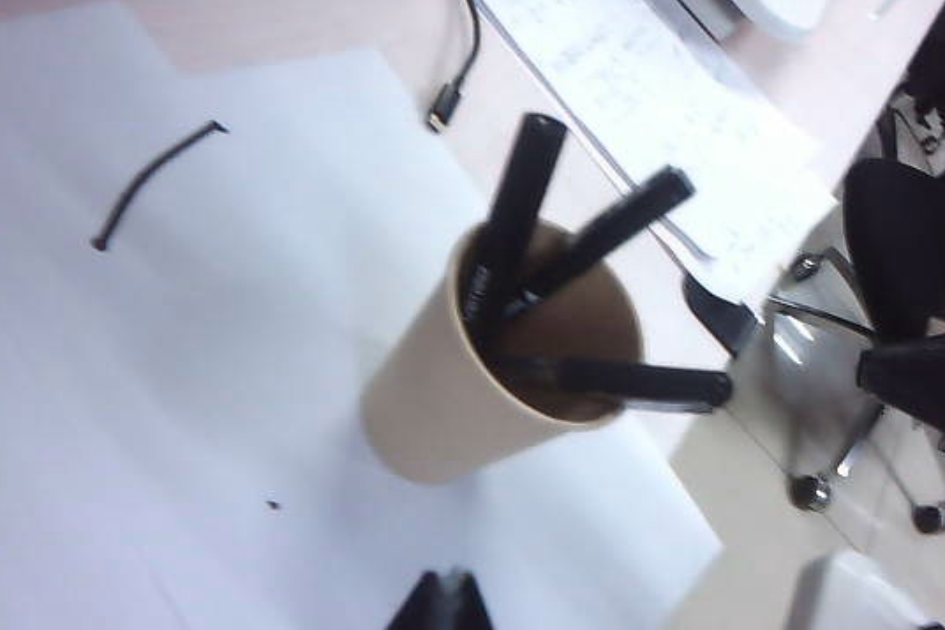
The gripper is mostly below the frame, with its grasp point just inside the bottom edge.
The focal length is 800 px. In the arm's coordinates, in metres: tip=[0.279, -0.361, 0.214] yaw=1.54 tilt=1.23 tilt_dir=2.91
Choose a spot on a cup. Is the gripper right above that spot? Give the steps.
Cup: pixel (480, 383)
Spot straight below the gripper: below the image
Gap right in the image ≈ 0.046 m
Gap up in the image ≈ 0.092 m
Image right, in the arm's axes = (cos(yaw), sin(yaw)) = (cos(1.54), sin(1.54)) = (0.031, 1.000)
Image up, in the arm's axes = (-sin(yaw), cos(yaw)) = (-1.000, 0.031)
Move = gap right × image right + gap up × image up = 0.046 × (0.031, 1.000) + 0.092 × (-1.000, 0.031) = (-0.091, 0.049) m
Target = tip + move = (0.279, -0.361) + (-0.091, 0.049) = (0.188, -0.312) m
Length of the move = √((-0.091)² + 0.049²) = 0.103 m
Lined up (within 0.02 m)? 0.103 ≥ 0.02, so no
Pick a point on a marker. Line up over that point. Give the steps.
Marker: pixel (519, 198)
Spot straight below the gripper: below the image
Gap right in the image ≈ 0.042 m
Gap up in the image ≈ 0.140 m
Image right, in the arm's axes = (cos(yaw), sin(yaw)) = (cos(1.54), sin(1.54)) = (0.031, 1.000)
Image up, in the arm's axes = (-sin(yaw), cos(yaw)) = (-1.000, 0.031)
Move = gap right × image right + gap up × image up = 0.042 × (0.031, 1.000) + 0.140 × (-1.000, 0.031) = (-0.139, 0.046) m
Target = tip + move = (0.279, -0.361) + (-0.139, 0.046) = (0.140, -0.315) m
Length of the move = √((-0.139)² + 0.046²) = 0.146 m
Lined up before the move (within 0.02 m)? 0.146 ≥ 0.02, so no
